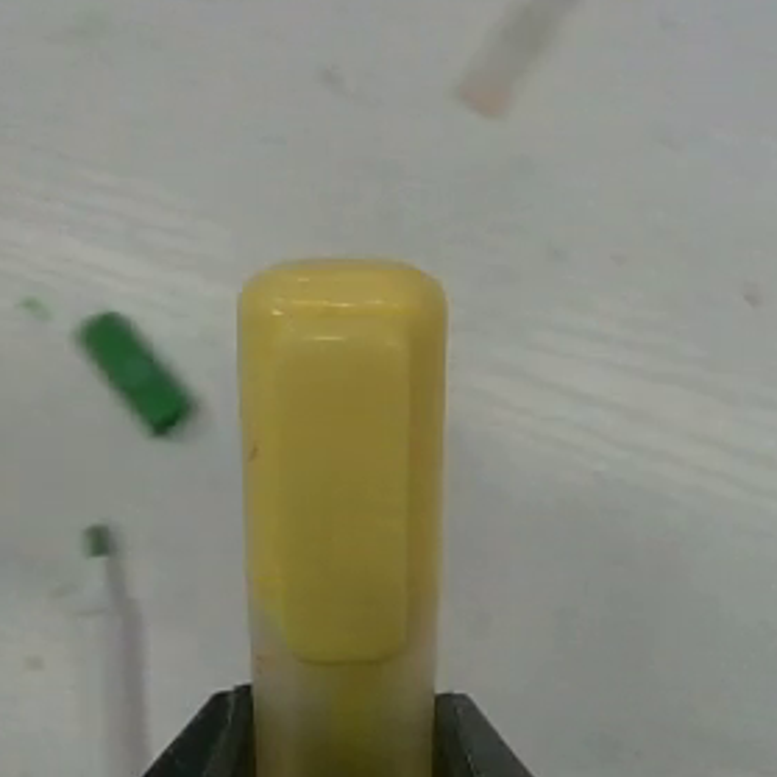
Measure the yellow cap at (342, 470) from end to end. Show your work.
Physical size ≈ 4.4 cm
Opposite edges: (342, 263), (342, 661)
Size in the image = 661 - 263 = 398 px
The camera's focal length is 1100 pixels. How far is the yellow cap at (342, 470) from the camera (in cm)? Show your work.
Distance from the camera = focal length × physical size / size in the image = 1100 × 4.4 / 398 = 12.2 cm
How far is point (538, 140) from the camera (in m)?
0.238
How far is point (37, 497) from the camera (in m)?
0.260
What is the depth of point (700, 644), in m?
0.240
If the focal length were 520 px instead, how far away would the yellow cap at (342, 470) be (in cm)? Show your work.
Distance from the camera = focal length × physical size / size in the image = 520 × 4.4 / 398 = 5.7 cm
